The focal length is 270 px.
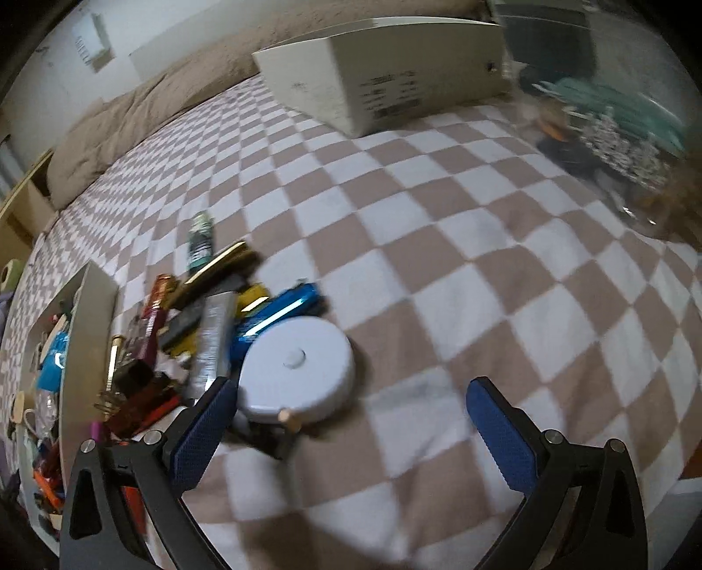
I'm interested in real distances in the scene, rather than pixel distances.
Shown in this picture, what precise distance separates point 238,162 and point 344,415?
30.0 centimetres

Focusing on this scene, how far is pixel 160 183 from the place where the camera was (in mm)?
321

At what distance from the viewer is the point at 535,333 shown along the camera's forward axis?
0.342 ft

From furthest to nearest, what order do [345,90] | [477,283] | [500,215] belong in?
[345,90] → [500,215] → [477,283]

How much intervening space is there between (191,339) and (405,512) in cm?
15.4

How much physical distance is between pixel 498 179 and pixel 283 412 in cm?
20.5

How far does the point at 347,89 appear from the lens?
191mm

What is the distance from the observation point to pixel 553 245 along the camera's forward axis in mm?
127

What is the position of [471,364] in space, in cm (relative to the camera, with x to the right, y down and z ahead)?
(5.1, 2.7, 10.8)

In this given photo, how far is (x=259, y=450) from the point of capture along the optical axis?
0.10 meters

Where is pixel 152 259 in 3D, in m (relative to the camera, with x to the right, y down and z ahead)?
(-0.200, -0.042, 0.214)

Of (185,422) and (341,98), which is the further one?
(341,98)

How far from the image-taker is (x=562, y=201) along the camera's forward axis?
144 mm

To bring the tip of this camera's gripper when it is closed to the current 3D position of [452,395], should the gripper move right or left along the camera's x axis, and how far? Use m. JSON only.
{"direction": "right", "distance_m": 0.040}

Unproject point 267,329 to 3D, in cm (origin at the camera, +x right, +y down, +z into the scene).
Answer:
(-4.6, 1.4, 13.8)

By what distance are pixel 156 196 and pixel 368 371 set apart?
0.39m

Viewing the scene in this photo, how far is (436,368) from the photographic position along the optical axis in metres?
0.11

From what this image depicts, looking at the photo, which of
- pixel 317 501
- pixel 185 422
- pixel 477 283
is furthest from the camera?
pixel 477 283

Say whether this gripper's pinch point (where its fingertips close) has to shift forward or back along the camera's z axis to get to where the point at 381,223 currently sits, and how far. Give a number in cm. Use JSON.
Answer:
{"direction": "forward", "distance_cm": 3.8}

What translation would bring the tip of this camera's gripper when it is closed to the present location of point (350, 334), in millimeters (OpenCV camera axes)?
(-3, -20, 4)

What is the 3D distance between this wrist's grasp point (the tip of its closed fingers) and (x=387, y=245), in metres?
0.08

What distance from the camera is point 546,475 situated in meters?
0.04

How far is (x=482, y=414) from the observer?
0.09 metres

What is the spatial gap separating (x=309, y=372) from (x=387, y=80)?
10.43 inches

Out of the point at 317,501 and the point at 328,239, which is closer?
the point at 317,501

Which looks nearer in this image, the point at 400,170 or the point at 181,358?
the point at 181,358
